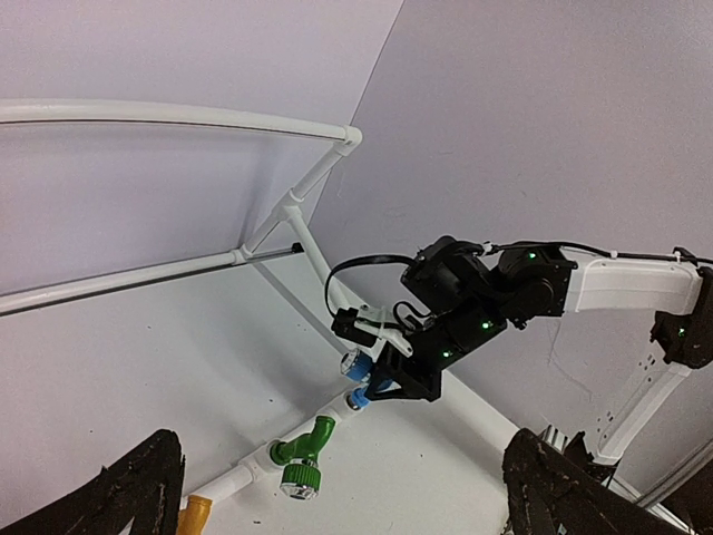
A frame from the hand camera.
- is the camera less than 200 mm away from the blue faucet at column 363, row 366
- no
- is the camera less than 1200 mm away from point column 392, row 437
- yes
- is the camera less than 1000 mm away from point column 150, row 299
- yes
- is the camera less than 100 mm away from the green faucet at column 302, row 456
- no
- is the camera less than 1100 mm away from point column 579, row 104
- yes
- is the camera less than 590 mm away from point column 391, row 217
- no
